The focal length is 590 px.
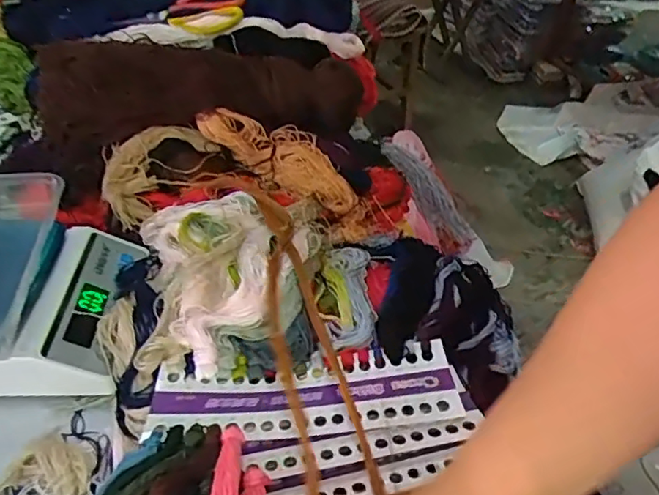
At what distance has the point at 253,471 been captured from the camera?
399 mm

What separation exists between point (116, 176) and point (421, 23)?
149.2 centimetres

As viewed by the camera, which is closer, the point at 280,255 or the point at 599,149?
the point at 280,255

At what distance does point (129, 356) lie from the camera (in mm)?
504

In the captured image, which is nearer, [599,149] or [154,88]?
[154,88]

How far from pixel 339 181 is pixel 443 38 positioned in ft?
6.927

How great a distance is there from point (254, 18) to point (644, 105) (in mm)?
1795

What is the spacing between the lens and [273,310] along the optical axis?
1.731 ft

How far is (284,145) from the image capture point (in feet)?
2.336

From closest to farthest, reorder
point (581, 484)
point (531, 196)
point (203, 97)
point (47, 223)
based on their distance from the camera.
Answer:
point (581, 484), point (47, 223), point (203, 97), point (531, 196)

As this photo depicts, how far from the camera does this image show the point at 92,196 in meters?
0.692

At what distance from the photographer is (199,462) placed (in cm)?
41.1

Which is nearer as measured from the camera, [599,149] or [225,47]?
[225,47]

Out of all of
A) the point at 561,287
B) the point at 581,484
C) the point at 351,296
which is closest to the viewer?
the point at 581,484

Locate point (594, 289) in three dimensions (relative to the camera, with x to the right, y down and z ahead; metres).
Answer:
(0.140, 0.022, 0.308)

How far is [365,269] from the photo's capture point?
22.81 inches

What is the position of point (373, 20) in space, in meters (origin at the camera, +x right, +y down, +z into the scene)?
(0.132, -0.689, 1.775)

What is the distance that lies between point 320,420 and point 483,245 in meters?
1.336

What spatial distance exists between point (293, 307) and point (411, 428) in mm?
157

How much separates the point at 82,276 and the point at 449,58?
2163mm

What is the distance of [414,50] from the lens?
1953mm

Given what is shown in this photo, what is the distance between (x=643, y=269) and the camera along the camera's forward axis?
0.962ft

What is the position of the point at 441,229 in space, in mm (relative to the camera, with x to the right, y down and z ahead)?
(310, -50, 1624)
